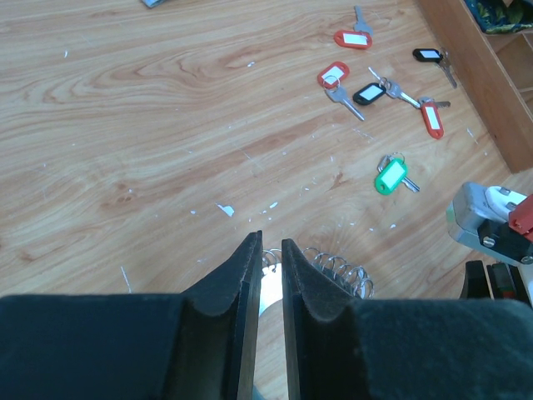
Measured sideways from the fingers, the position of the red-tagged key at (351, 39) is 9 centimetres right.
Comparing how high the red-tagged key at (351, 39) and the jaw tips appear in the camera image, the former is higher.
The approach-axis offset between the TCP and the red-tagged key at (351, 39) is 32 centimetres.
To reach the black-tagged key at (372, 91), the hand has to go right.
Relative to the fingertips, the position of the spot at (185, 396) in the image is lower.
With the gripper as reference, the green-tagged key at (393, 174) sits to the right.
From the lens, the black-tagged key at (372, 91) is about 37 centimetres away.
